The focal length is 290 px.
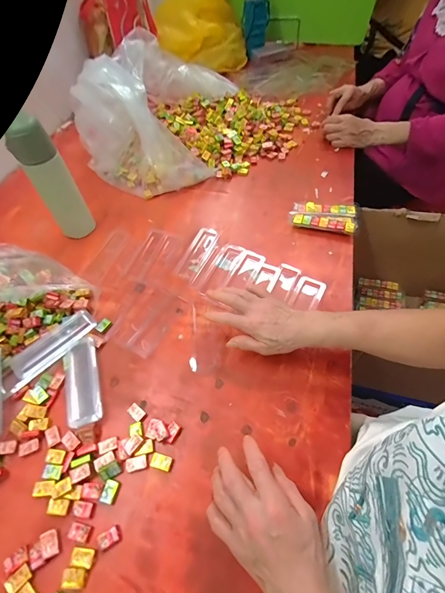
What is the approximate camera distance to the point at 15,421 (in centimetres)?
43.3

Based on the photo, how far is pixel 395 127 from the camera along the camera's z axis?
0.74m

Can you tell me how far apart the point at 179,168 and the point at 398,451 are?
0.66 meters

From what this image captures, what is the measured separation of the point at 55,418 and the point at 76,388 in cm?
4.9

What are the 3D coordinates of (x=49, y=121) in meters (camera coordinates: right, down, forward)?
(-0.569, -0.575, 0.968)

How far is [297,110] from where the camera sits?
88.1 centimetres

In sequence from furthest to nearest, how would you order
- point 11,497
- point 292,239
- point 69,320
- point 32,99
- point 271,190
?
point 32,99 → point 271,190 → point 292,239 → point 69,320 → point 11,497

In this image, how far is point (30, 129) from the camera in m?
0.49

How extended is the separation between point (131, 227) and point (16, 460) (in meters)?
0.46

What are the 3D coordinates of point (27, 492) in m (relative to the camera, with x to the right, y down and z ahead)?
(-0.254, 0.256, 0.384)

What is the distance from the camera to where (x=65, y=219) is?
614mm

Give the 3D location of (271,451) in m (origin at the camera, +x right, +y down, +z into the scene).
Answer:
(0.066, 0.209, 0.396)

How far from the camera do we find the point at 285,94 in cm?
94.4

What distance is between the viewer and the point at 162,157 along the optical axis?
67.9 cm

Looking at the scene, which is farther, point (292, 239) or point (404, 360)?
point (292, 239)

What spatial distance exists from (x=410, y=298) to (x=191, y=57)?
1125 millimetres

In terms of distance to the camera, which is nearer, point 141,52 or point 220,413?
point 220,413

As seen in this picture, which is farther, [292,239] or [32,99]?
[32,99]

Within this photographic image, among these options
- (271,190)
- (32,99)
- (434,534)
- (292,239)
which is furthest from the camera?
(32,99)

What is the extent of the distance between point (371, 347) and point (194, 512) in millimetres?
312

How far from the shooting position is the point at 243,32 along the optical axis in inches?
44.44

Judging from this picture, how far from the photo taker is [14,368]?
475 millimetres

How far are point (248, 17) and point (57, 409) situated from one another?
1.40 meters
